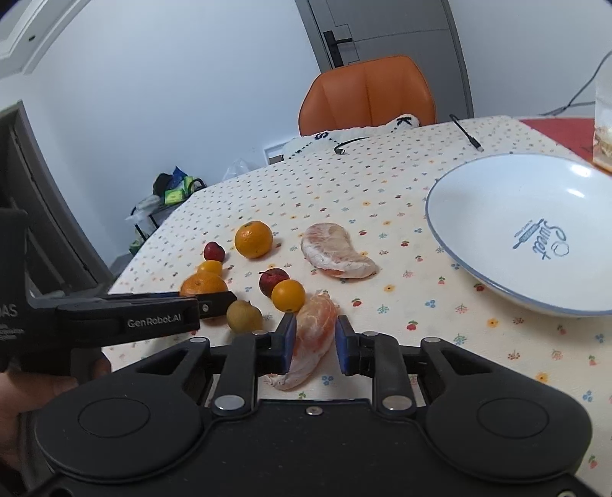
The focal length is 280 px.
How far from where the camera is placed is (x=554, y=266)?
15.3cm

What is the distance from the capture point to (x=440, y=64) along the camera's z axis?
1329mm

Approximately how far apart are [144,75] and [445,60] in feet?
6.445

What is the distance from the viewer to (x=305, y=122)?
0.926m

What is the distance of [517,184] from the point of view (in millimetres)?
223

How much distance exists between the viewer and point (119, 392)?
50 millimetres

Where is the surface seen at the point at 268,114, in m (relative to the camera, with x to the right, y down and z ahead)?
(-0.290, -0.856, 1.619)

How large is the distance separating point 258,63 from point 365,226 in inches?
64.61

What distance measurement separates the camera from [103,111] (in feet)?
5.085

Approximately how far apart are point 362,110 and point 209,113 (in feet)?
3.914

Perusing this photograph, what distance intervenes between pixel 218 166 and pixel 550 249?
1.963m

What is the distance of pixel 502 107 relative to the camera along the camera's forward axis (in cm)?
109.3

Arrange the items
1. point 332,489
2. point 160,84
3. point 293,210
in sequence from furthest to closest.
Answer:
point 160,84 → point 293,210 → point 332,489

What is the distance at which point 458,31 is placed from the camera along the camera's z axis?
1150mm

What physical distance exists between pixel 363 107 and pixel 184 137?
1.379 m

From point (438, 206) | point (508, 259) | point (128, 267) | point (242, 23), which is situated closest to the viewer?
point (508, 259)

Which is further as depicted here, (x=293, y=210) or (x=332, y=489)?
(x=293, y=210)

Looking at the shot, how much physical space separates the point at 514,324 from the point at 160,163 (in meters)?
2.218

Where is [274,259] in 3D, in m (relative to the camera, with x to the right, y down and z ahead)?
(-0.040, 0.007, 0.284)

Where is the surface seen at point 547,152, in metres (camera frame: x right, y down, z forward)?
(0.330, -0.141, 0.285)

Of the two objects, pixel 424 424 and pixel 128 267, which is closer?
pixel 424 424

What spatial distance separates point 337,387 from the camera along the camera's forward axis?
15.3 centimetres

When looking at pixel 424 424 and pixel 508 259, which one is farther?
pixel 508 259
